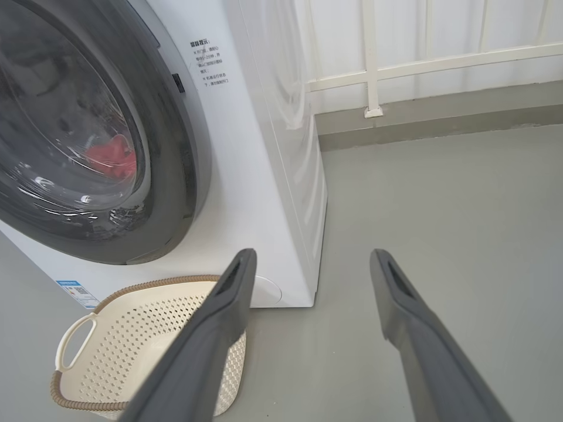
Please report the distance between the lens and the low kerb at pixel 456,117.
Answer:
90.9 cm.
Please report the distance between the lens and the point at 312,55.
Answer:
102.1 cm.
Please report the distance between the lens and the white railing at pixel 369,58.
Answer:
96.7 cm.
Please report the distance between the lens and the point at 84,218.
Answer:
46.2 cm.
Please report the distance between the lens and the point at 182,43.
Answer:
29.9 cm.
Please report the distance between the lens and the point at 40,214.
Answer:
46.3 cm.
